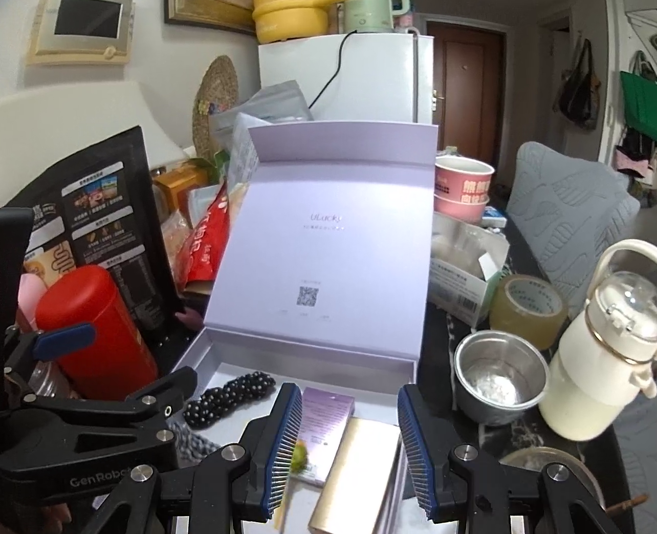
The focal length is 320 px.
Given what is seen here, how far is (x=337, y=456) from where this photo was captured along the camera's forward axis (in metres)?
0.203

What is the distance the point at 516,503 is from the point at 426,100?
3.071 feet

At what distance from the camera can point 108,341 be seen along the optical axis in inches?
9.64

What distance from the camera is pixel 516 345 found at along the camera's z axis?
10.62 inches

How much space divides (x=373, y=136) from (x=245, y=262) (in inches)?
7.81

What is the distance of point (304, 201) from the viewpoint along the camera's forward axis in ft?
1.148

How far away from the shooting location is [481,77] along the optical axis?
2.774 m

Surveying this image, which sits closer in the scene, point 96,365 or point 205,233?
point 96,365

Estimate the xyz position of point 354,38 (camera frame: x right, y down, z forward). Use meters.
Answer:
(0.058, -0.647, 0.713)

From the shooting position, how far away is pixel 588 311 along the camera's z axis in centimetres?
19.6

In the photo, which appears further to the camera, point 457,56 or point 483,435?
point 457,56

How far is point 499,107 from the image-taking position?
2.874 meters

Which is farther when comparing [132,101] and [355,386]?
[132,101]

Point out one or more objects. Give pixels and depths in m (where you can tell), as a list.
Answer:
- gold box (356, 482): 0.183 m
- green-yellow lollipop (299, 458)
- purple carton (326, 415): 0.254 m

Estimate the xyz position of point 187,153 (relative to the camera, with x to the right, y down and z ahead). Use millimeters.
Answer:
(-273, -226, 543)

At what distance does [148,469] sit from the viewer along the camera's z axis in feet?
0.203

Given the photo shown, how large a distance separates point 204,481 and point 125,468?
5.4cm

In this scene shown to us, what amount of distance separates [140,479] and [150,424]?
0.055m
